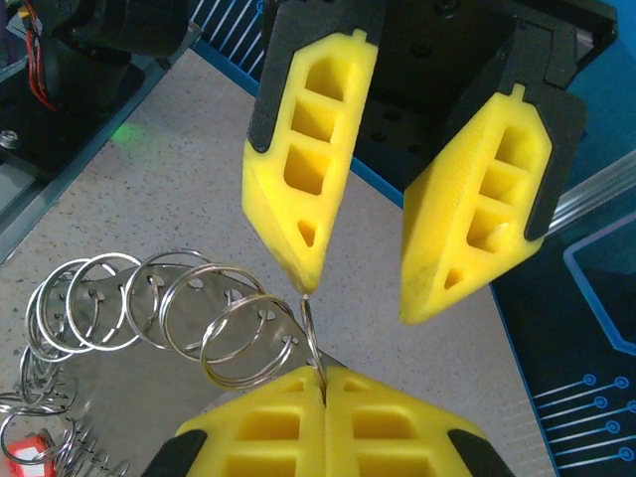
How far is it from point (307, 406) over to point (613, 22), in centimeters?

Roughly 13.3 centimeters.

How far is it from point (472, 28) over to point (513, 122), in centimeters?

Roughly 3.0 centimeters.

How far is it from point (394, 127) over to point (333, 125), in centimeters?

Roughly 5.9 centimeters.

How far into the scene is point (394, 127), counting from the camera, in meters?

The camera is 0.146 meters from point (394, 127).

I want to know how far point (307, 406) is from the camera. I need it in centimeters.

Maybe 7.1 centimeters.

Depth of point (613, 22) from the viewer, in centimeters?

Depth: 11.1 centimeters.

